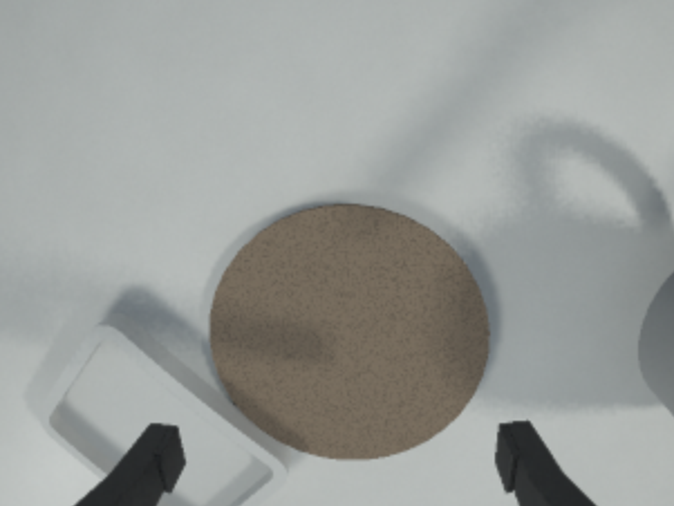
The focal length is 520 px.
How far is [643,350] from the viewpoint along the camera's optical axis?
168mm

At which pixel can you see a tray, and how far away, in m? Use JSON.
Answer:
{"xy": [135, 401], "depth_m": 0.193}

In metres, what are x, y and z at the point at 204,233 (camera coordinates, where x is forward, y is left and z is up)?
(0.175, 0.045, 0.006)

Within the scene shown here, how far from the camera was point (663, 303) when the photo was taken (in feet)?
0.524

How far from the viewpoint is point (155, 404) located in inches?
7.56

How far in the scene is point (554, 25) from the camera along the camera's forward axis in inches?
5.76

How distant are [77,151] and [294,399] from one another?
0.392ft

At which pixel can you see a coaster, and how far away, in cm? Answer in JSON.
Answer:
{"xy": [350, 332], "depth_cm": 17.5}

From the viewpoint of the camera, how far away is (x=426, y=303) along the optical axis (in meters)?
0.170

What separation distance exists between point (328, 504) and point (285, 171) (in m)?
0.137

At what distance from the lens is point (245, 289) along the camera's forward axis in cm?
17.4

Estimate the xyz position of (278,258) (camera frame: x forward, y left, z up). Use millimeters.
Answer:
(170, 19, -2)

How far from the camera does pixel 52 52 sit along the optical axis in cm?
16.1

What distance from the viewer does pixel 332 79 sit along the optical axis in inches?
6.20
